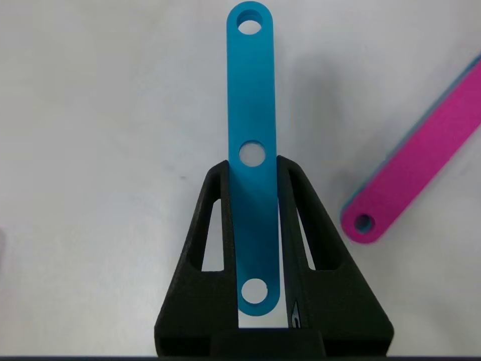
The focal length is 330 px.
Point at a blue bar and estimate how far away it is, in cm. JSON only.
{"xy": [251, 100], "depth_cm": 13.1}
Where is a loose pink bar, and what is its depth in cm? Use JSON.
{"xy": [440, 135], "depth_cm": 15.0}
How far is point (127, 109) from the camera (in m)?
0.167
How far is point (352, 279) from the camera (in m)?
0.086
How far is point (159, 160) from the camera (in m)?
0.165
